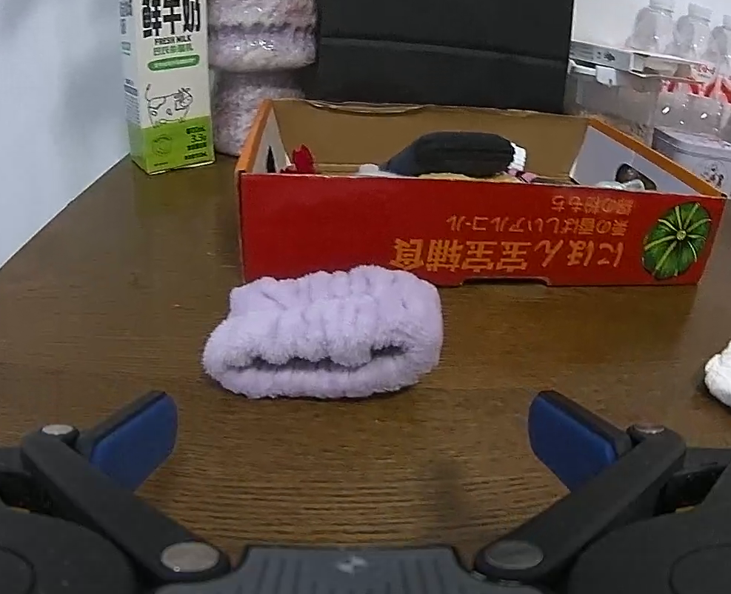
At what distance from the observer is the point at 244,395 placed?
24.3 cm

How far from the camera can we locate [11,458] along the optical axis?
0.277 feet

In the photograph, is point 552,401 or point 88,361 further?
point 88,361

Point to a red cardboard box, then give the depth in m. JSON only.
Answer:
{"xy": [475, 226], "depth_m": 0.312}

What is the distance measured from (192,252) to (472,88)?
32.6cm

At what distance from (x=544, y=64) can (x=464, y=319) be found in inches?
13.19

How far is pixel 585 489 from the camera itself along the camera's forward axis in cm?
7.7

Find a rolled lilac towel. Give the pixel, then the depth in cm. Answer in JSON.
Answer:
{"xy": [325, 337], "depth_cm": 22.1}

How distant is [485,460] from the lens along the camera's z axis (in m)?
0.215

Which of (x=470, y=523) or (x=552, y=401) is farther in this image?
(x=470, y=523)

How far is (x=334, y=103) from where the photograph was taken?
524 mm

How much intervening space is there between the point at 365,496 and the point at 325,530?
0.022 m

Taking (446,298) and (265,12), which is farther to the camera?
(265,12)

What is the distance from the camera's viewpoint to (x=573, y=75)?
0.514 meters

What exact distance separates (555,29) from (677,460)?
0.511 m

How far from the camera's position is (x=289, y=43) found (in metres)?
0.490

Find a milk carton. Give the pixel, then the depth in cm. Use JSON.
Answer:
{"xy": [168, 55], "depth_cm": 45.0}

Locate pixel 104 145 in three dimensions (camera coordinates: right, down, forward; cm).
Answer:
(-34.2, -19.5, 64.9)

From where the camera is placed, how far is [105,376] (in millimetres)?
245

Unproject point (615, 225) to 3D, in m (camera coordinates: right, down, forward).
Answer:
(0.158, -0.043, 0.321)

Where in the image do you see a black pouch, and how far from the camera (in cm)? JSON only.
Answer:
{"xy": [457, 152], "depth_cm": 33.5}
